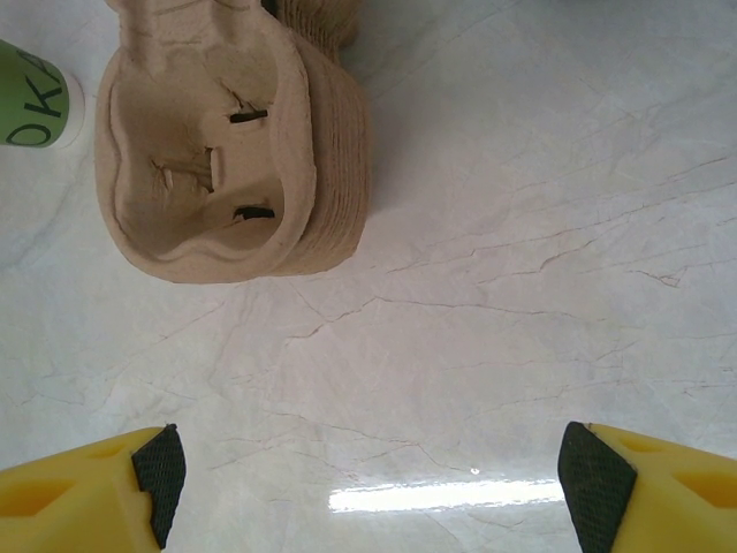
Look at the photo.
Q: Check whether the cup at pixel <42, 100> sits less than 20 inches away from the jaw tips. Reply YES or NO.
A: YES.
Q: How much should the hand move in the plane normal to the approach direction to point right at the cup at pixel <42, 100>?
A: Left by 9.0 inches / up by 1.8 inches.
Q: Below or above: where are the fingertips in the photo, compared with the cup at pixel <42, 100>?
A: Below.
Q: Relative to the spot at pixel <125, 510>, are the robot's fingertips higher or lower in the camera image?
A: Higher.
